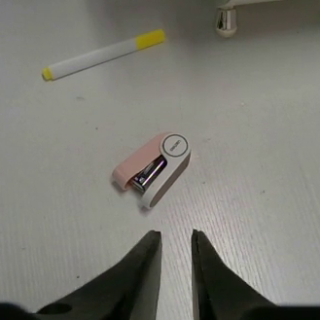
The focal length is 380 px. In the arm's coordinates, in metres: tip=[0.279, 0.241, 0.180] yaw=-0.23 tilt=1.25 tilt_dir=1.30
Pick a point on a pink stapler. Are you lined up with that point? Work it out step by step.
Pink stapler: at (154, 169)
Where the gripper would land, going straight down: (160, 292)
Offset right in the image ≈ -0.010 m
Offset up in the image ≈ 0.095 m
Image right, in the arm's axes = (cos(yaw), sin(yaw)) = (cos(-0.23), sin(-0.23)) = (0.974, -0.228)
Image up, in the arm's axes = (-sin(yaw), cos(yaw)) = (0.228, 0.974)
Move = offset right × image right + offset up × image up = -0.010 × (0.974, -0.228) + 0.095 × (0.228, 0.974) = (0.012, 0.095) m
New position = tip + move = (0.279, 0.241) + (0.012, 0.095) = (0.291, 0.336) m
Distance to move = √(0.012² + 0.095²) = 0.096 m
Lined up (within 0.02 m)? 0.096 ≥ 0.02, so no
